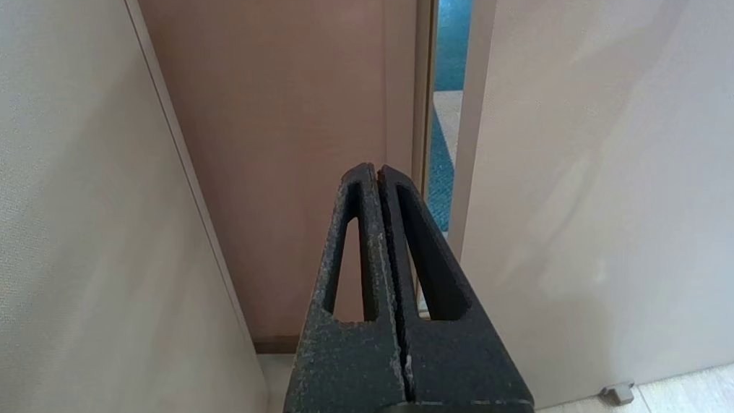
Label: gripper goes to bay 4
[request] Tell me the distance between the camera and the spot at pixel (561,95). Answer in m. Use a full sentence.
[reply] The z-distance from the camera to the spot at pixel (561,95) is 0.435 metres.
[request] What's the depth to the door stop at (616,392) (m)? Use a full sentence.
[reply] In camera coordinates, the door stop at (616,392) has a depth of 0.852 metres.
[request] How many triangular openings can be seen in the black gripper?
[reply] There are two triangular openings.
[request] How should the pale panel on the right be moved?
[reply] Slowly, keeping the gap clear
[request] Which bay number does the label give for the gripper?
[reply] The label says the gripper goes to bay 4.
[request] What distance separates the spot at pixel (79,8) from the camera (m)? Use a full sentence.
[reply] From the look of it, the spot at pixel (79,8) is 0.395 metres from the camera.
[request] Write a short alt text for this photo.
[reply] Black gripper facing a narrow doorway gap
